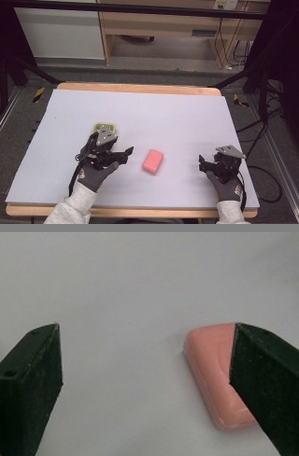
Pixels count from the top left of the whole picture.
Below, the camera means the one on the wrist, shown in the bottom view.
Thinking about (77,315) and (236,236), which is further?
(236,236)

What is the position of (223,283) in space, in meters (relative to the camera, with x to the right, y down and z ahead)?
(0.076, -0.065, 0.302)

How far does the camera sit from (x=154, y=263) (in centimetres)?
30.7

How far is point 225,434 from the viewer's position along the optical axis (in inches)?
8.20

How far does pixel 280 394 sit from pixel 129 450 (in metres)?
0.134

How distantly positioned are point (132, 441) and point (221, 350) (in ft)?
0.300

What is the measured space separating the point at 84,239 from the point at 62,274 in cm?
6.6

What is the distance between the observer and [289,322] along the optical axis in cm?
28.1

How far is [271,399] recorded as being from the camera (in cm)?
8.5

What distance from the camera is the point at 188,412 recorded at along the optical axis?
0.214 metres

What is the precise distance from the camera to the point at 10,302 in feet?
0.816

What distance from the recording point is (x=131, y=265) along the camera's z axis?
0.986 feet

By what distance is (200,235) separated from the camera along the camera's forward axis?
0.350 m

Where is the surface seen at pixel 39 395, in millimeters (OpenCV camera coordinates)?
(-31, 15, 77)

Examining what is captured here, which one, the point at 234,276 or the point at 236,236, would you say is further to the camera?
the point at 236,236

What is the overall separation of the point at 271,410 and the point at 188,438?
0.127 metres

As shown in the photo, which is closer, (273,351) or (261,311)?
(273,351)
